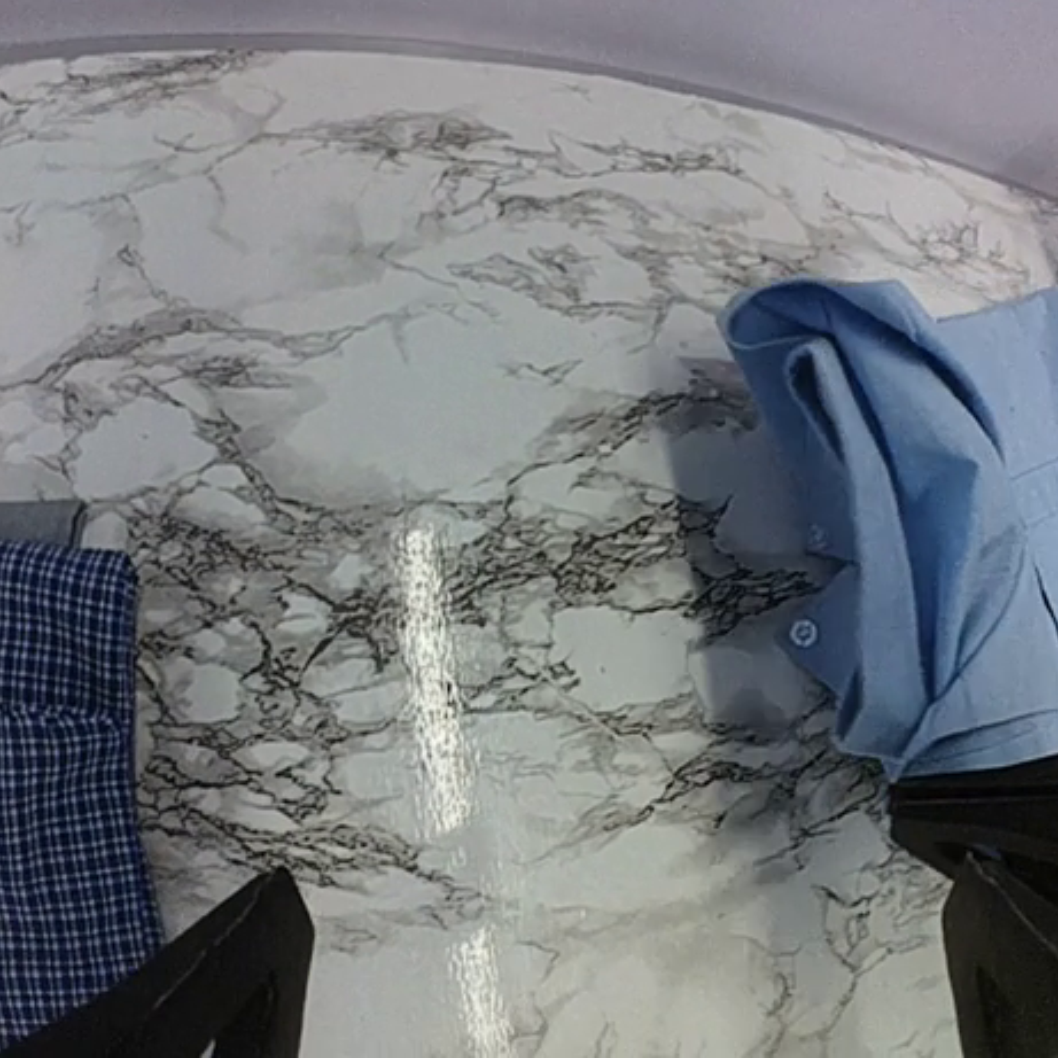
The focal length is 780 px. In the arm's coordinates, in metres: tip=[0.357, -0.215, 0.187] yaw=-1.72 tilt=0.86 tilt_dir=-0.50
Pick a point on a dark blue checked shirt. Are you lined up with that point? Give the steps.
Dark blue checked shirt: at (12, 887)
Spot straight below the gripper: (441, 847)
Offset right in the picture ≈ -0.137 m
Offset up in the picture ≈ -0.023 m
Picture right, in the arm's axes = (cos(yaw), sin(yaw)) = (cos(-1.72), sin(-1.72)) = (-0.149, -0.989)
Picture up, in the arm's axes = (-sin(yaw), cos(yaw)) = (0.989, -0.149)
Move = offset right × picture right + offset up × picture up = -0.137 × (-0.149, -0.989) + (-0.023) × (0.989, -0.149) = (-0.002, 0.139) m
Target = tip + move = (0.357, -0.215) + (-0.002, 0.139) = (0.355, -0.076) m
Distance to move = √((-0.002)² + 0.139²) = 0.139 m
Lined up (within 0.02 m)? 0.139 ≥ 0.02, so no
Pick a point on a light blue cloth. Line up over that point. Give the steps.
Light blue cloth: at (990, 460)
Spot straight below the gripper: (441, 847)
Offset right in the picture ≈ 0.174 m
Offset up in the picture ≈ 0.129 m
Picture right, in the arm's axes = (cos(yaw), sin(yaw)) = (cos(-1.72), sin(-1.72)) = (-0.149, -0.989)
Picture up, in the arm's axes = (-sin(yaw), cos(yaw)) = (0.989, -0.149)
Move = offset right × picture right + offset up × picture up = 0.174 × (-0.149, -0.989) + 0.129 × (0.989, -0.149) = (0.102, -0.191) m
Target = tip + move = (0.357, -0.215) + (0.102, -0.191) = (0.459, -0.406) m
Distance to move = √(0.102² + (-0.191)²) = 0.217 m
Lined up already (within 0.02 m)? 0.217 ≥ 0.02, so no
